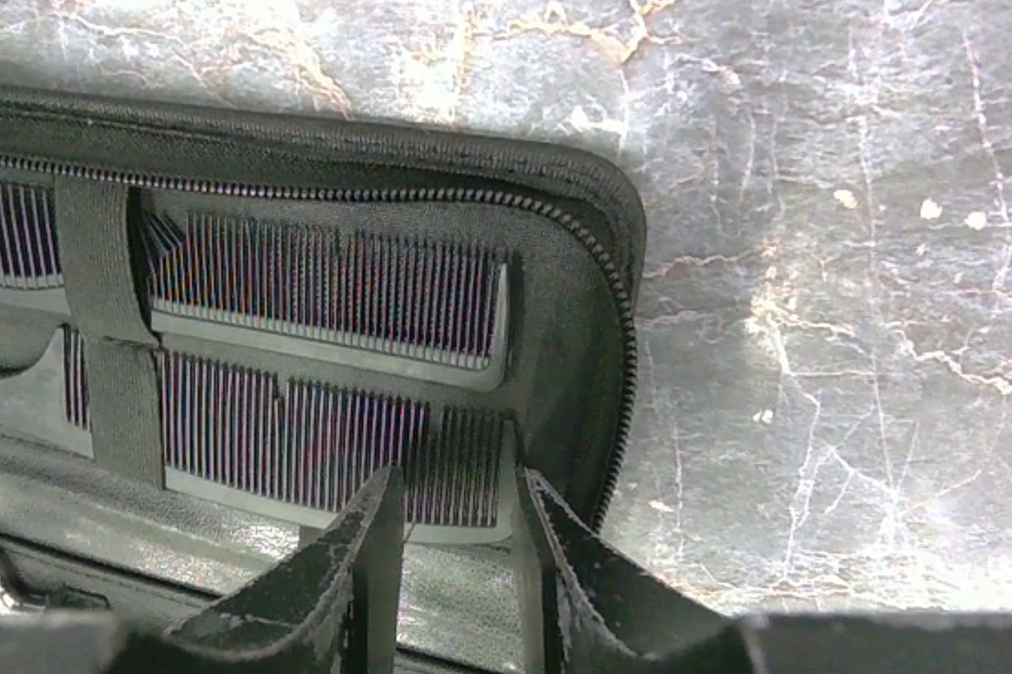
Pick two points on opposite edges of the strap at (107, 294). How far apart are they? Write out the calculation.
True size ≈ 7.1 cm
Edges: (87, 180), (140, 480)
Size in the image = sqrt((140 - 87)^2 + (480 - 180)^2) = 305 px
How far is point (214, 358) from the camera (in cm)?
15.4
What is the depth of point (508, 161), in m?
0.126
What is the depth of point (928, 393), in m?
0.129
